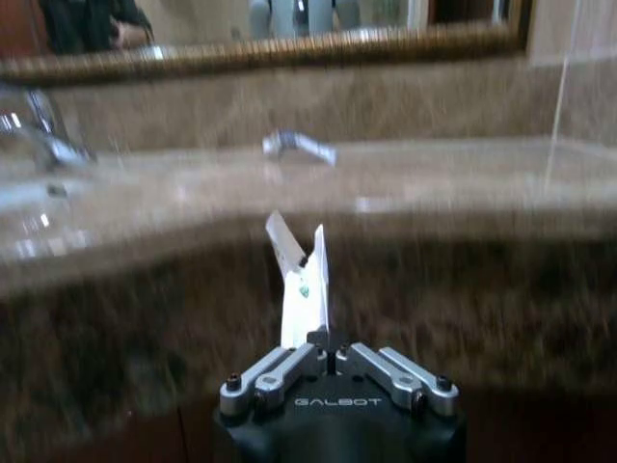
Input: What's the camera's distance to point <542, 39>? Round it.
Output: Roughly 24in.
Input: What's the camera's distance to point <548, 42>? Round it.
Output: Roughly 24in.
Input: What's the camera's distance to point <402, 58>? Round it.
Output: Roughly 25in.
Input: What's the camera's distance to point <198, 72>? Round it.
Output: Roughly 28in.
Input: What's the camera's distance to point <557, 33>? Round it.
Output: Roughly 23in.
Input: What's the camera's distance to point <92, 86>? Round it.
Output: Roughly 29in.
